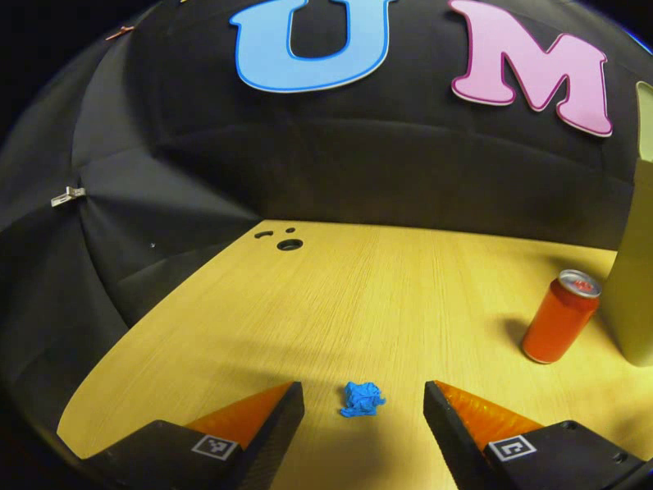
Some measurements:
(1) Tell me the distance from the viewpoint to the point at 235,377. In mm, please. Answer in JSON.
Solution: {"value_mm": 249}
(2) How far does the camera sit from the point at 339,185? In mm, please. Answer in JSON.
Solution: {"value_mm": 559}
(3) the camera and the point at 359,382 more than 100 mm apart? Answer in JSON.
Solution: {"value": true}
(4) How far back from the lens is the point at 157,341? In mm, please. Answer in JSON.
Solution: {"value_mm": 299}
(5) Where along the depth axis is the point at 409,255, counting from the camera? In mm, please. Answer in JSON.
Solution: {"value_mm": 492}
